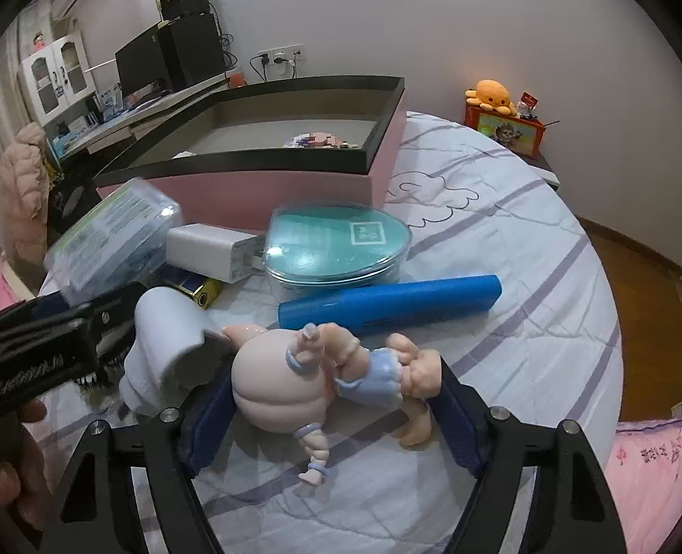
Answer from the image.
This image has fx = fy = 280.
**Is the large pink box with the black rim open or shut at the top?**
It is open at the top.

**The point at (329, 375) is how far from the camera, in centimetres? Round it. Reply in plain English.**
That's 9 centimeters.

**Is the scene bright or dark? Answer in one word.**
Bright

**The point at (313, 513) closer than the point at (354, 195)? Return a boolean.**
True

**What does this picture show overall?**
A gripper reaches over a round cloth-covered table with a small figurine, a blue cylindrical item, a teal-topped container and a large pink and black box on it, in a room with a desk behind.

